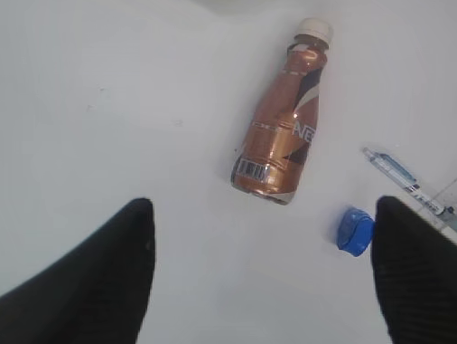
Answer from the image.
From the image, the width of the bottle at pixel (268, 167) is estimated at 5.0 centimetres.
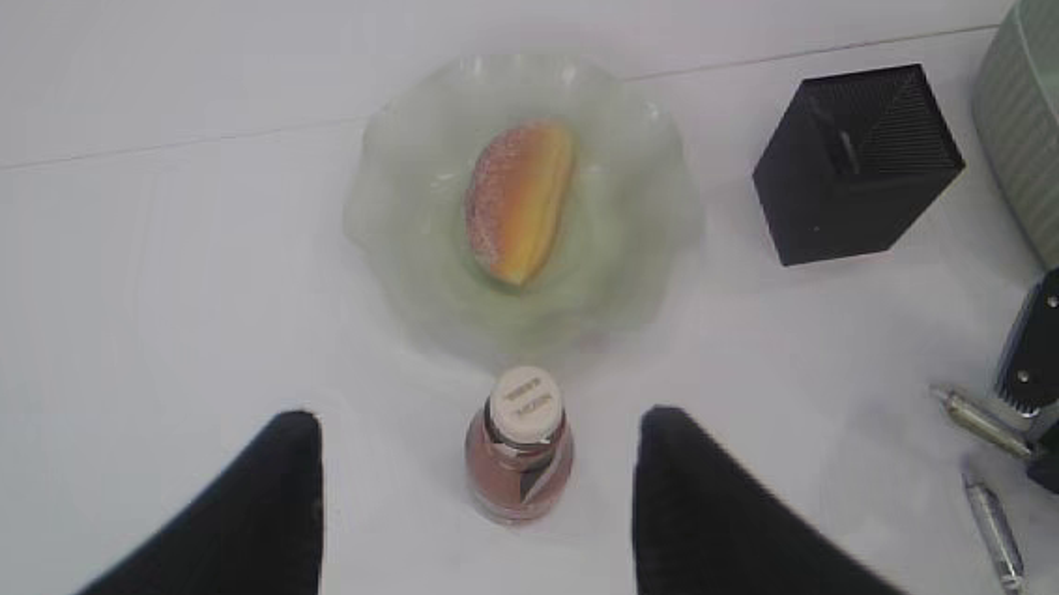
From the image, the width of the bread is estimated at 6.0 centimetres.
